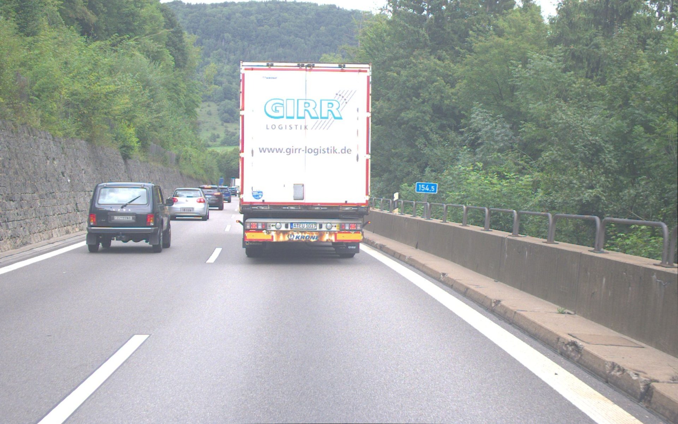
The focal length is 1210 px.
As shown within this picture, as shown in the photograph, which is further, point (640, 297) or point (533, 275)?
point (533, 275)

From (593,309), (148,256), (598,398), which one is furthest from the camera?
(148,256)

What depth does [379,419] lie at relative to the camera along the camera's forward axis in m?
8.11

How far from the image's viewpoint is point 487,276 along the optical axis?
1962cm

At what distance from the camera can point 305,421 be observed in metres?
8.03

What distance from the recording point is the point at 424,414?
8275 millimetres

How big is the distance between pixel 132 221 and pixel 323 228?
5.08 meters

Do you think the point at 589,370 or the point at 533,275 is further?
the point at 533,275

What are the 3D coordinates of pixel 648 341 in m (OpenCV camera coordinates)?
(2.90, 1.24, 11.26)

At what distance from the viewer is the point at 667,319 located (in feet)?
35.0

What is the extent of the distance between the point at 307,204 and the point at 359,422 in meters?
14.9

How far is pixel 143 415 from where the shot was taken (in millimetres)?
8149

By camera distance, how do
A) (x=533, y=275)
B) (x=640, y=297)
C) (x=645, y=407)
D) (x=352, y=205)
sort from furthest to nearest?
(x=352, y=205) > (x=533, y=275) > (x=640, y=297) > (x=645, y=407)

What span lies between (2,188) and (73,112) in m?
12.8

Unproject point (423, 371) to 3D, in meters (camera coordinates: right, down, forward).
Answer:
(0.73, 1.36, 10.15)

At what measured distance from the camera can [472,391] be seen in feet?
30.3

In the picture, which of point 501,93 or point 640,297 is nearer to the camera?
point 640,297

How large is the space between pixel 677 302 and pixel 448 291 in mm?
7692

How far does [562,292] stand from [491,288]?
226cm

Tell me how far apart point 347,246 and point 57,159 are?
13.4 m

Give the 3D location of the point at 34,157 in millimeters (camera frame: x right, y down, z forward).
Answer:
(-7932, -1305, 31745)

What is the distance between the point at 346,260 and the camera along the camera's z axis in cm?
2509

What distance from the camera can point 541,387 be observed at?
9463 millimetres
